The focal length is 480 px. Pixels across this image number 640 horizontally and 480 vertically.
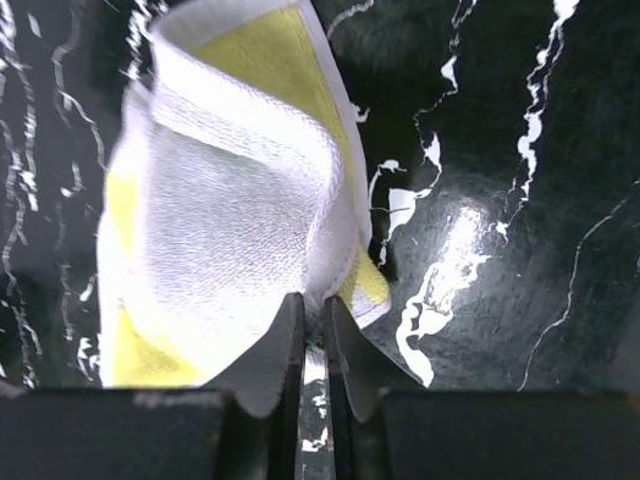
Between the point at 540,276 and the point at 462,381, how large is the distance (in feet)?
0.23

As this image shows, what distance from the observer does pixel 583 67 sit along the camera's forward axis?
0.589 ft

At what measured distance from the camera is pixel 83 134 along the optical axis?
276mm

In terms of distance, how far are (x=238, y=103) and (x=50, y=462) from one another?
0.481 ft

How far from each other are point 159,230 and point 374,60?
114 mm

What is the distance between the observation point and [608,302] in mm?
208

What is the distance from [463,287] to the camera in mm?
229

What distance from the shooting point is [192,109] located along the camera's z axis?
0.18 metres

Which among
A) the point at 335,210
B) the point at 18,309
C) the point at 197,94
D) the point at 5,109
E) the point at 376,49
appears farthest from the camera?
the point at 18,309

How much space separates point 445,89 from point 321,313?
120 mm

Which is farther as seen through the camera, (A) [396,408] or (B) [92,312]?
(B) [92,312]

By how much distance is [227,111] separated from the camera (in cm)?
16.8

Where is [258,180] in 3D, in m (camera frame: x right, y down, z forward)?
(-0.021, -0.021, 0.165)

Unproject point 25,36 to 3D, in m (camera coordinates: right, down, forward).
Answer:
(-0.165, -0.114, 0.265)

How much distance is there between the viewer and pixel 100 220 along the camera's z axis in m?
0.30

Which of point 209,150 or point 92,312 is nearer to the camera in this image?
point 209,150

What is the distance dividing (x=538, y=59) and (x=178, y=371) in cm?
25.3

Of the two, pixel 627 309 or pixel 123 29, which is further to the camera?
pixel 123 29

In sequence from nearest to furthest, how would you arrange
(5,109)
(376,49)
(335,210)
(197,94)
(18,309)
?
1. (335,210)
2. (197,94)
3. (376,49)
4. (5,109)
5. (18,309)

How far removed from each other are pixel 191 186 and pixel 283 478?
5.38 inches

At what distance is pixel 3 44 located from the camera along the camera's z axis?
0.27m

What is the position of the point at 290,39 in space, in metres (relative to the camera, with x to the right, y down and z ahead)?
(-0.013, -0.087, 0.207)

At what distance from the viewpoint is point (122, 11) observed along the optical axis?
0.783 feet
